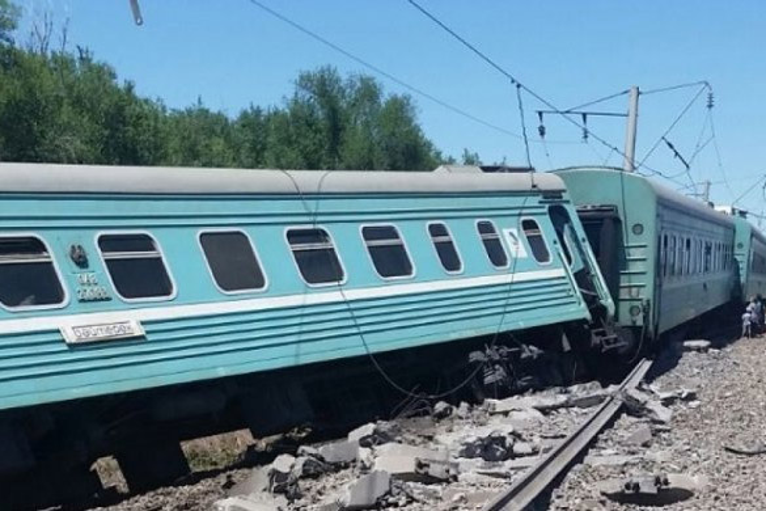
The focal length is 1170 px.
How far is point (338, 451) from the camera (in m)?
9.95
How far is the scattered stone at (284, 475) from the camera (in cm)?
896.1
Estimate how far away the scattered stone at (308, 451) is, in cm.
990.6
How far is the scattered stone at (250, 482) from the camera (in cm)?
928.9
